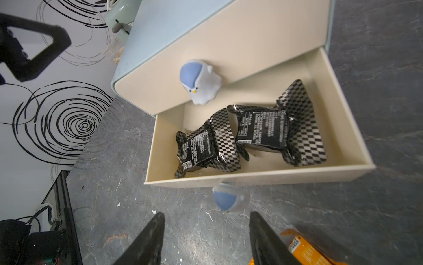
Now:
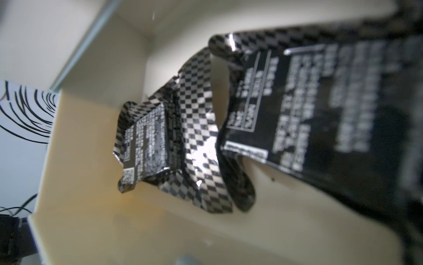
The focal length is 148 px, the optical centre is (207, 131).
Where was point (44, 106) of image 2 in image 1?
[62, 130]
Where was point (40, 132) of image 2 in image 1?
[51, 151]
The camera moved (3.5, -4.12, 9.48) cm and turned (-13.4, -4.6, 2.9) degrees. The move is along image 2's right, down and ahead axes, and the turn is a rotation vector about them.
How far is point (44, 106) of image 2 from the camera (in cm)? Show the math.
In image 1: (62, 130)
Lens distortion: small
Corrected for the turn = (62, 130) rotated by (13.4, 4.6, -2.9) degrees = (80, 103)
Shift in x = 80 - 44 = 36 px
Pixels from centre = 80 - 207 = -127 px
Depth = (focal length * move right - pixels from centre * move ahead) / shift = (148 * 3.5 - (-127) * 9.48) / 36 = (518 - (-1203.96)) / 36 = 1721.96 / 36 = 47.8 cm
